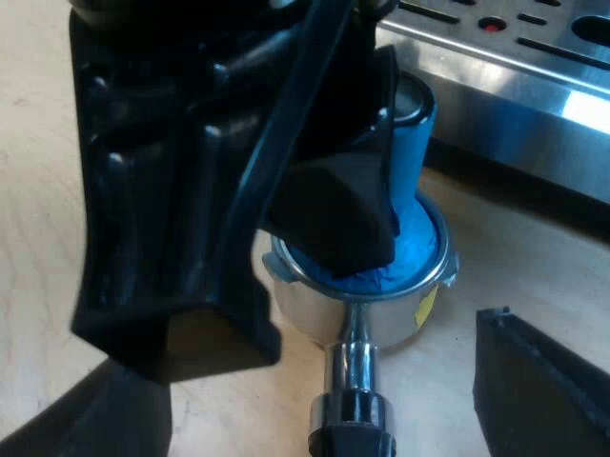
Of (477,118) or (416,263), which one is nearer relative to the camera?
(416,263)

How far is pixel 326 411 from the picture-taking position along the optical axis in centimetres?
17.1

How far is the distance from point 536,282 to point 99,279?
0.602 feet

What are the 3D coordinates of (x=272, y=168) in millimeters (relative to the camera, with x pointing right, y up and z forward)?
(-6, 11, 88)

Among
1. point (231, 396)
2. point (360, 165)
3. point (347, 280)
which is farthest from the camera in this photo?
point (231, 396)

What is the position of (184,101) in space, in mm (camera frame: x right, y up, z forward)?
(-21, 22, 95)

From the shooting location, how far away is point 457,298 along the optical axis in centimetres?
22.2

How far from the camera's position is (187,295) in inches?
2.93

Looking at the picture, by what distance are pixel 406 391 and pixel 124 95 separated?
141 millimetres

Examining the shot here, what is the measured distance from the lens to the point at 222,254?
0.256 ft

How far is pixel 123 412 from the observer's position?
91 millimetres

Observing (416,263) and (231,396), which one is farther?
(231,396)

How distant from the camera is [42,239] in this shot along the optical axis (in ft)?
0.831

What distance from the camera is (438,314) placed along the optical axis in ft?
0.715

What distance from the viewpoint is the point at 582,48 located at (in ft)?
0.718

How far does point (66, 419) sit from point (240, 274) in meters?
0.030

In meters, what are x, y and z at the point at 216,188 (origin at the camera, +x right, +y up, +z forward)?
(-0.014, 0.007, 0.084)

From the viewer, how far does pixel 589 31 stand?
0.758 feet

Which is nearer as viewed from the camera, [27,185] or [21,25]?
[27,185]

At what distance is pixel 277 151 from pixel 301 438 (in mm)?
131

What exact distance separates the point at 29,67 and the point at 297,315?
24.0cm

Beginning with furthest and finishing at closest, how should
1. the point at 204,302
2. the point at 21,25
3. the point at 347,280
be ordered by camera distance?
the point at 21,25
the point at 347,280
the point at 204,302

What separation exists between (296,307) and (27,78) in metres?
0.232
